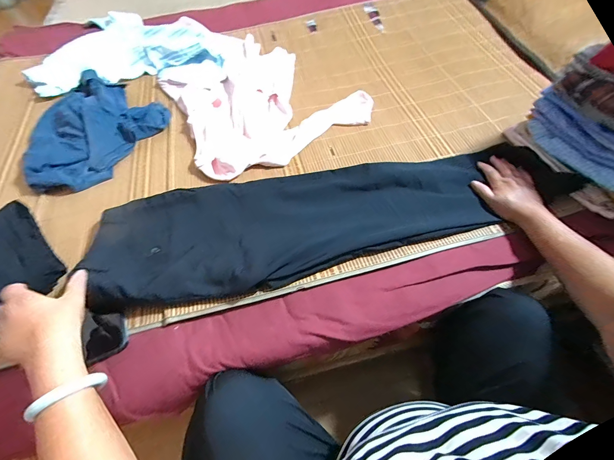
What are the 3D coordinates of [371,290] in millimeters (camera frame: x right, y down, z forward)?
(112, 104, 486)

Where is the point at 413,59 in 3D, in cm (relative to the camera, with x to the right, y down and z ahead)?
(31.9, -51.0, 84.3)

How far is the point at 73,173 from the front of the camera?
644 mm

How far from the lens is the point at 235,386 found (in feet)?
1.41

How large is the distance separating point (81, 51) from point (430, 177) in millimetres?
1083

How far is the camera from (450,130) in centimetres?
70.3

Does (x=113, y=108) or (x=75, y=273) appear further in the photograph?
(x=113, y=108)

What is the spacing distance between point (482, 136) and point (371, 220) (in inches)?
15.77

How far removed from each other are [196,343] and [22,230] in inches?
15.51

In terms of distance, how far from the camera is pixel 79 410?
309 mm

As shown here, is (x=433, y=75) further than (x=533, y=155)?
Yes

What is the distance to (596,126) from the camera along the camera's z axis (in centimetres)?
48.9

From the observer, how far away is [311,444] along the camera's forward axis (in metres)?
0.43

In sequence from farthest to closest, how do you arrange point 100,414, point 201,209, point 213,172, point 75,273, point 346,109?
1. point 346,109
2. point 213,172
3. point 201,209
4. point 75,273
5. point 100,414

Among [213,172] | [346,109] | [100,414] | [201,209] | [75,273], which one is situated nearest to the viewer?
[100,414]

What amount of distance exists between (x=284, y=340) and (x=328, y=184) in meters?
0.31

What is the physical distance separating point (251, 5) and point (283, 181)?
1.00m

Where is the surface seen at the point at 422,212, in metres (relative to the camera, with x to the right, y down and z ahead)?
(0.228, -0.034, 0.558)

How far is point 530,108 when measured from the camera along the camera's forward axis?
0.59 m

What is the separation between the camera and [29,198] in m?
0.63

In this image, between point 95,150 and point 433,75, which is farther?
point 433,75

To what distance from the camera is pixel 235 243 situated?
1.776 ft
